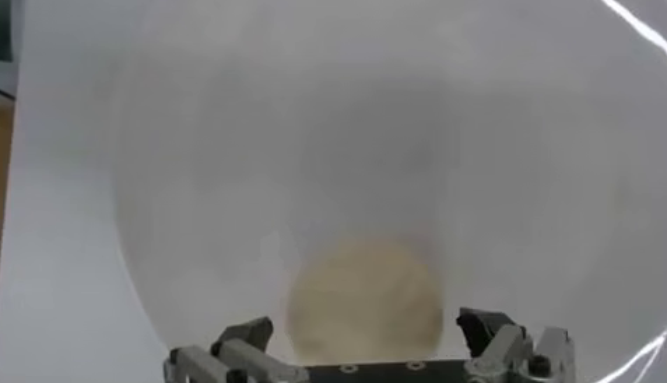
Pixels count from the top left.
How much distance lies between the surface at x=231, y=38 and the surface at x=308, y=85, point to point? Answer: roughly 5 centimetres
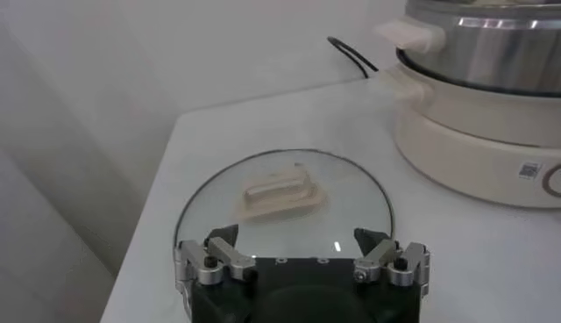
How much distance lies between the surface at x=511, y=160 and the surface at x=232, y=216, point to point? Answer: roughly 32 centimetres
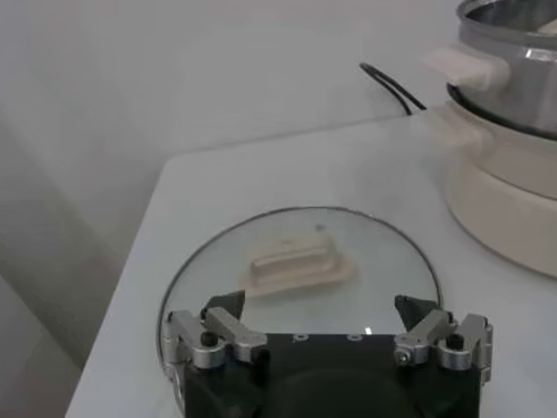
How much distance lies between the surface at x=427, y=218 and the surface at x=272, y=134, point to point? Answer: roughly 32 centimetres
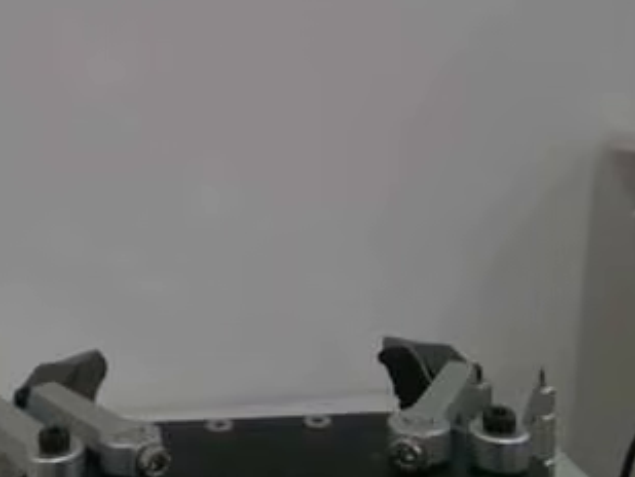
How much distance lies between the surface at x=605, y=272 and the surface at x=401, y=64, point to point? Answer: roughly 28 centimetres
